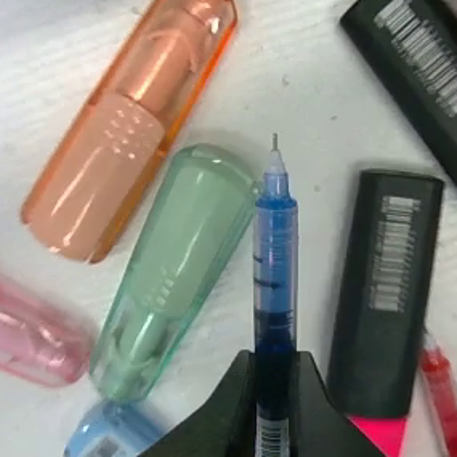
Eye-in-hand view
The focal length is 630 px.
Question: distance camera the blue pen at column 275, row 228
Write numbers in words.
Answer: One hundred thirty millimetres.

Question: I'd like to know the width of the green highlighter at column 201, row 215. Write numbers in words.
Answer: Twenty-four millimetres.

